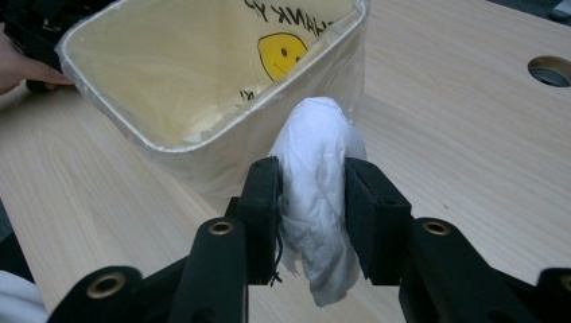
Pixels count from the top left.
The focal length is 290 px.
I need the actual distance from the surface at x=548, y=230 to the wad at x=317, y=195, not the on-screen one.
Approximately 24.7 centimetres.
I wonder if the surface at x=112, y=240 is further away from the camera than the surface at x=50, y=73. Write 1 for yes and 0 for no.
0
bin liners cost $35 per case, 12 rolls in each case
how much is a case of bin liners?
A case of bin liners costs $35.
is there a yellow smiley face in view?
Yes, there's a yellow smiley face in view.
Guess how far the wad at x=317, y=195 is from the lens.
Approximately 9.6 centimetres.
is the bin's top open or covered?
The top of the bin is open.
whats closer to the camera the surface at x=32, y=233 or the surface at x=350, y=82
The surface at x=350, y=82.
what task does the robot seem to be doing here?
Putting a white cloth in a bin.
